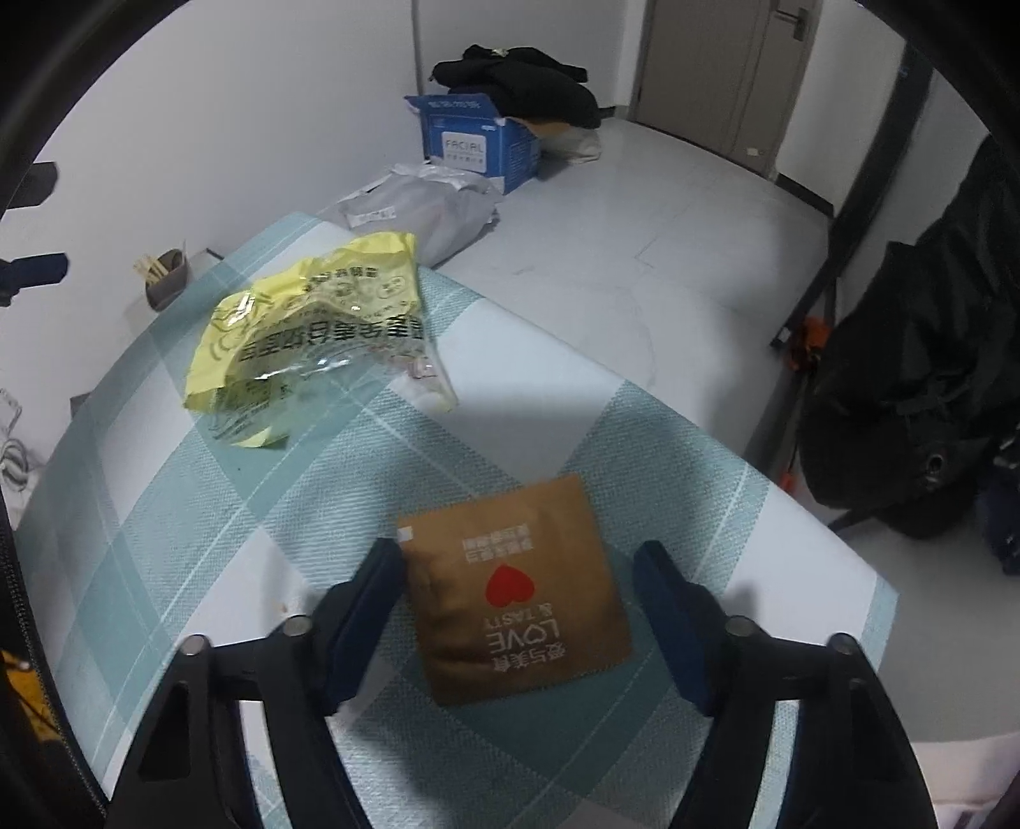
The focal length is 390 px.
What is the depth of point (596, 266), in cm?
84.3
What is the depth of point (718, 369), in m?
0.709
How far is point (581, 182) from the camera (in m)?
1.081
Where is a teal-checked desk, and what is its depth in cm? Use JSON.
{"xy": [191, 510], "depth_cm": 12.1}
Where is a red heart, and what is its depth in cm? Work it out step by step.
Position in the image: (516, 596)
Edges: (488, 580), (531, 597)
Span in the image = √((531 - 488)² + (597 - 580)²) = 46 px
True span ≈ 1.4 cm
Distance from the camera = focal length × true span / span in the image = 390 × 1.4 / 46 = 11.9 cm
